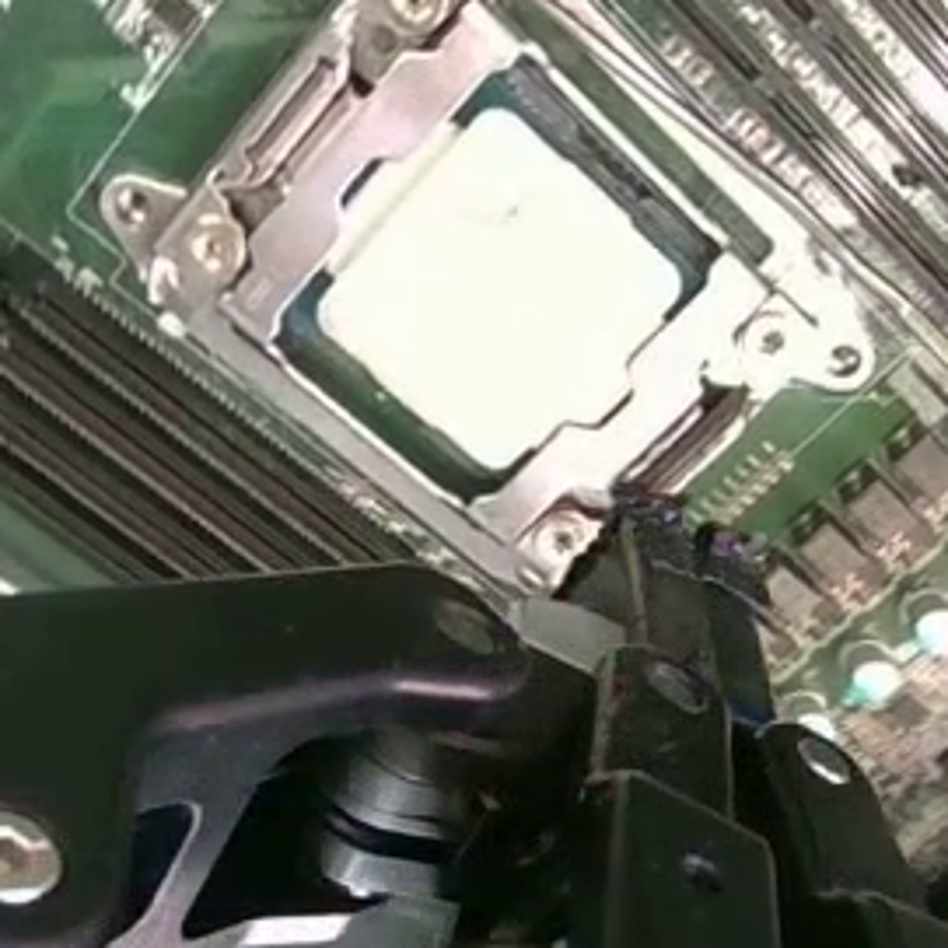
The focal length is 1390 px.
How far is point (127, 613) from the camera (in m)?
0.091
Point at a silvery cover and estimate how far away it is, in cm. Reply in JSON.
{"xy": [253, 211], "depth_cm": 19.9}
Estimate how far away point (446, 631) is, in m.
0.110
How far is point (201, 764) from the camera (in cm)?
9.0
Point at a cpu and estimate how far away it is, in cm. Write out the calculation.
Position in the image: (508, 295)
Edge pixels: (397, 205), (619, 398)
Span in pixels = sqrt((619 - 397)**2 + (398 - 205)**2) = 294 px
Physical span ~ 4.3 cm
Distance from the camera = focal length * physical span / span in pixels = 1390 * 4.3 / 294 = 20.3 cm
